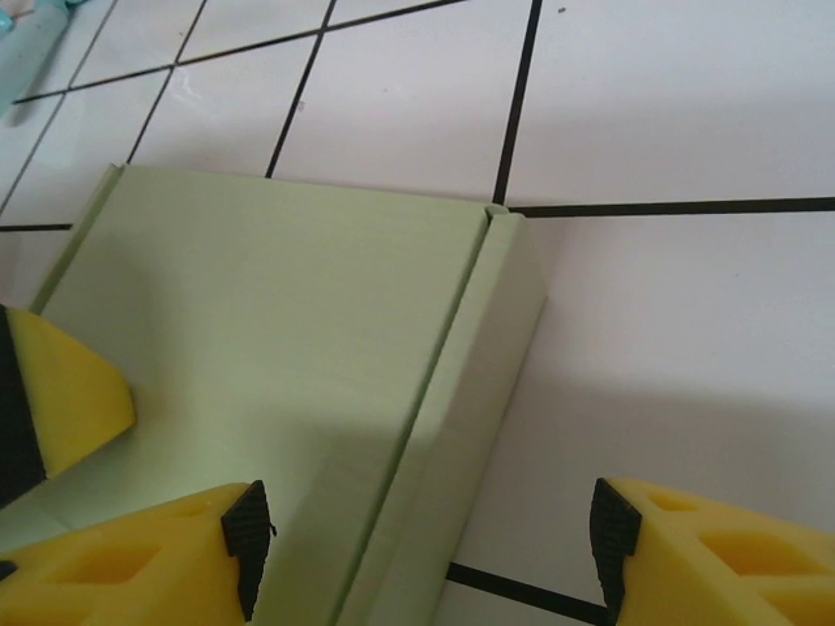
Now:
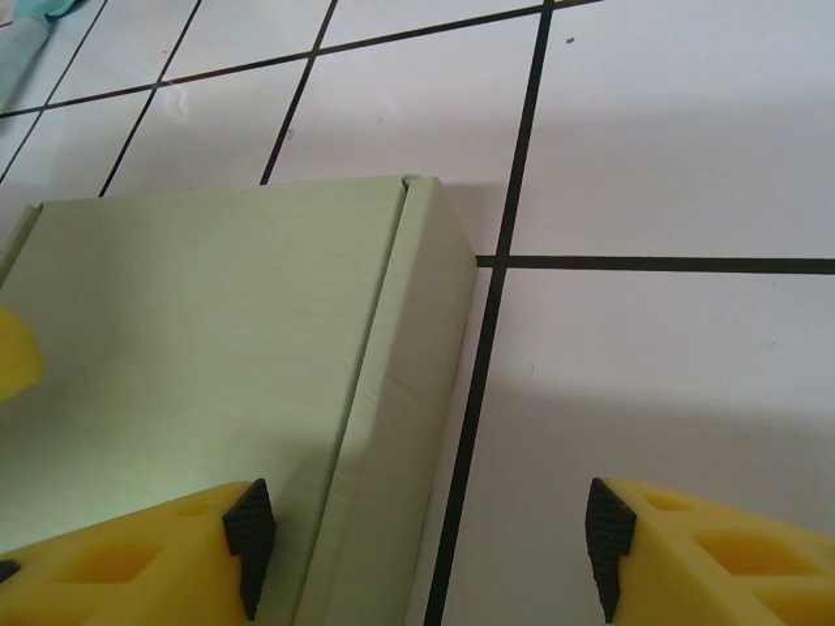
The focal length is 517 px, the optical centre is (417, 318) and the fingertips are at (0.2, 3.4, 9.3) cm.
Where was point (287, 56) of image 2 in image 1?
[298, 33]
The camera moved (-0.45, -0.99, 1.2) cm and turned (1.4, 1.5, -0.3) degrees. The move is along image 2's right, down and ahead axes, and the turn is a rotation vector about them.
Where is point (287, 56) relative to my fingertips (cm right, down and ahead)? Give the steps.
Same point in image 1: (298, 33)
Lens distortion: small
Corrected for the turn = (298, 33) rotated by (-1.4, -1.5, 0.3) degrees = (287, 47)
Shift in y = 47 - 56 = -9 px, too small to triangulate
Estimated depth ≈ 22.7 cm
Right of the camera = (x - centre x) × depth / focal length = (287 - 417) × 22.7 / 517 = -5.7 cm
Down from the camera = (y - centre y) × depth / focal length = (56 - 318) × 22.7 / 517 = -11.5 cm
From the fingertips = (right, down, depth) - fingertips = (-5.7, -11.5, 22.7) - (0.2, 3.4, 9.3) = (-5.9, -14.9, 13.4) cm
Between the fingers? no
